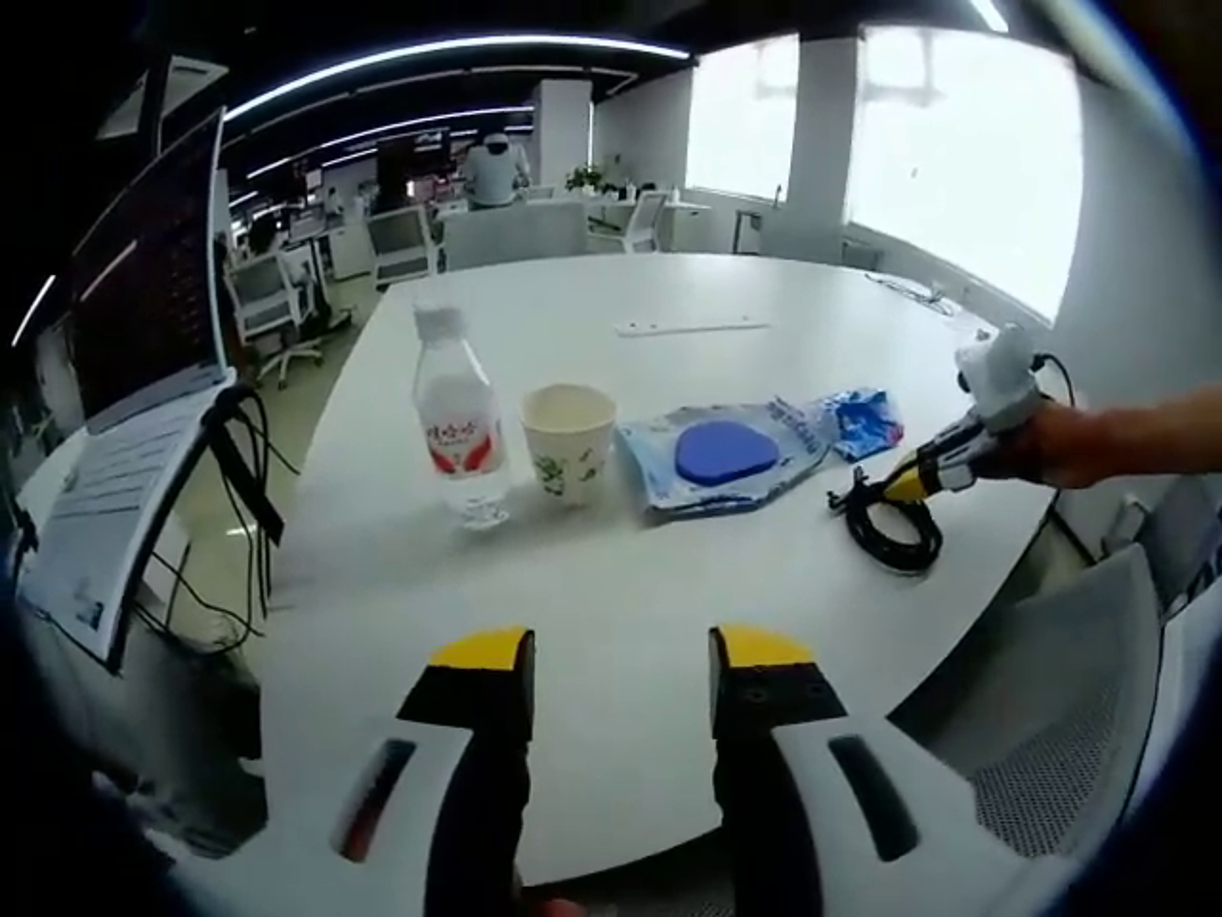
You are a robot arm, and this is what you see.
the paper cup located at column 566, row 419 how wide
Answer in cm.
6.0 cm, roughly.
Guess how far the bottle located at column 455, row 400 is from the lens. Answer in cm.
22.8 cm or so.
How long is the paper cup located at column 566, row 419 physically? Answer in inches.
My estimate is 3.8 in.
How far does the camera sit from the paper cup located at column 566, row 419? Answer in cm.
It's 32.0 cm away.
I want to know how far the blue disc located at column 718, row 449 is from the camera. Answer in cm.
37.1 cm from the camera.
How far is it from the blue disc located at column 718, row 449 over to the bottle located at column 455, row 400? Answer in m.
Just about 0.241 m.
